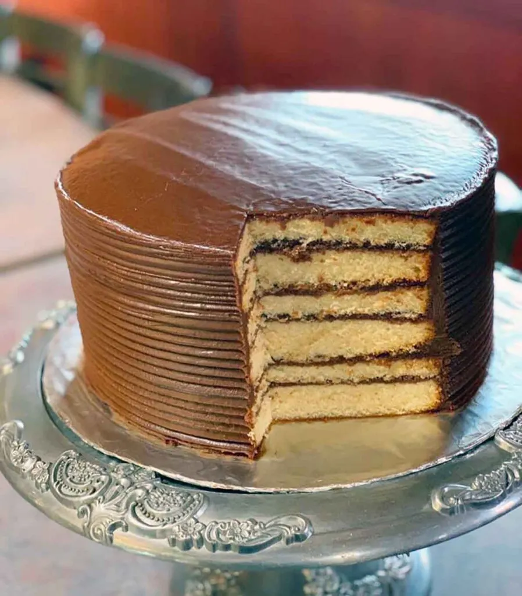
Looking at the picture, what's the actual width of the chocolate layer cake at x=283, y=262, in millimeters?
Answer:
225 millimeters
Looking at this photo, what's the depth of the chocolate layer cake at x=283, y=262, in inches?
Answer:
23.8 inches
